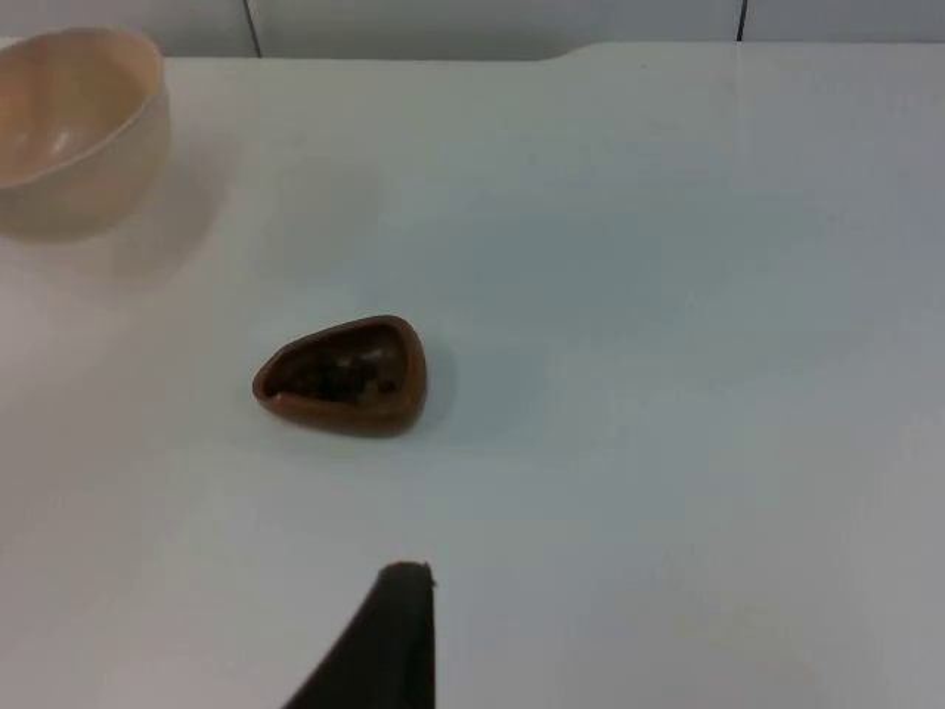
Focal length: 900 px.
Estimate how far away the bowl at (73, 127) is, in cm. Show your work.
Physical size: about 13.0 cm
Edges: (85, 28), (85, 237)
Size in pixels = 237 - 28 = 209 px
Depth = focal length * physical size / size in pixels = 900 * 13.0 / 209 = 56.0 cm
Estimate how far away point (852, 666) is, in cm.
38.6
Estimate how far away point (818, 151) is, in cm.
61.5
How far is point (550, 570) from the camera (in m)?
0.426
